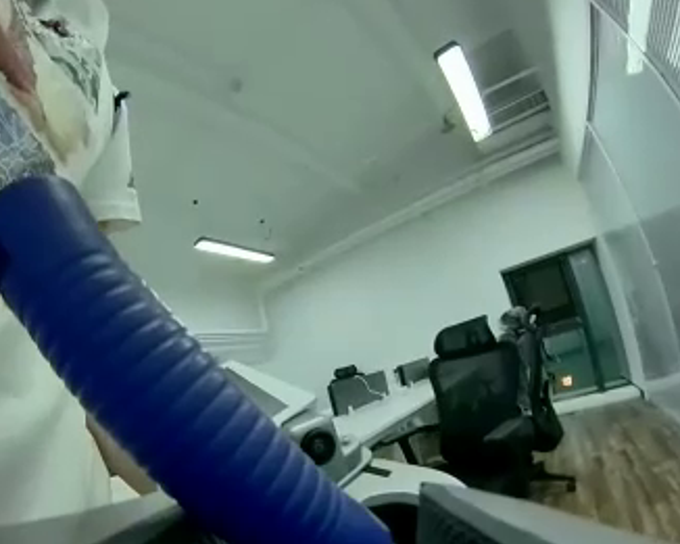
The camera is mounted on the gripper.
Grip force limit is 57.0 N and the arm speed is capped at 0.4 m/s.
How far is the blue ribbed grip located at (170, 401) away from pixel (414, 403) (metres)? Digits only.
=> 2.19
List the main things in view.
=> Blue ribbed tube, person, office chairs, desks, ceiling lights, glass wall, door
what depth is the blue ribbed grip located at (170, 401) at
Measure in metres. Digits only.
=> 0.07
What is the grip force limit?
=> The grip force limit is 57.0 N.
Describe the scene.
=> This is a tilted, low view of an office with white walls, lit ceiling lights and a wood-look floor. A blue ribbed tube crosses the foreground, with a person in a pale top close by on the left. Black office chairs and desks stand further back, near a dark-framed glass door.
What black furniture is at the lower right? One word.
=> Chair
